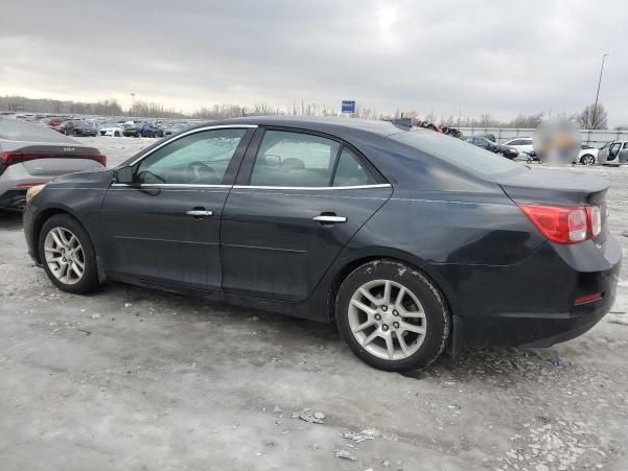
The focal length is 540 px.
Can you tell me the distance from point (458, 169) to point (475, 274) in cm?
65

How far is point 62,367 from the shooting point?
11.1 ft

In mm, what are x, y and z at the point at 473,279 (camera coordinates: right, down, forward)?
(902, 248, 3035)

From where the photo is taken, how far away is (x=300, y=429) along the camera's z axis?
2771 millimetres

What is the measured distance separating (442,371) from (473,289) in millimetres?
691

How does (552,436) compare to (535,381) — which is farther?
(535,381)

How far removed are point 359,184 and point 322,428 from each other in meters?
1.49

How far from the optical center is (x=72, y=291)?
4713 millimetres

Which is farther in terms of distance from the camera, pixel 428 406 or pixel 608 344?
pixel 608 344

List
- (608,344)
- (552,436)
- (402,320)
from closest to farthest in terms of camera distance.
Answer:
1. (552,436)
2. (402,320)
3. (608,344)

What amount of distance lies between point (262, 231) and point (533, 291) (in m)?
1.72

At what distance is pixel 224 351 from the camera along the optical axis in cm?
368

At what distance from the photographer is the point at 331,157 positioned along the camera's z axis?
3.56 meters

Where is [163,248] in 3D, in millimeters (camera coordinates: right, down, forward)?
(-1140, 95, 4091)

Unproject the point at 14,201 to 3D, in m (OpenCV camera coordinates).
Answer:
(-3.88, -0.45, 7.00)

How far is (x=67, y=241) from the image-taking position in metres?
4.68

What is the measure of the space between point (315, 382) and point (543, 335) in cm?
135

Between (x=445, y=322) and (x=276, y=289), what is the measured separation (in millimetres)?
1155

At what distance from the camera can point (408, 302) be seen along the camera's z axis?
3.32 metres

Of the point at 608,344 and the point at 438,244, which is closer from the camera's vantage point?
the point at 438,244

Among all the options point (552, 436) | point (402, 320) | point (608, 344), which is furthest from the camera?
point (608, 344)

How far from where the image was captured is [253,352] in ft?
12.1

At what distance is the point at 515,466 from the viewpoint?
2.51 metres
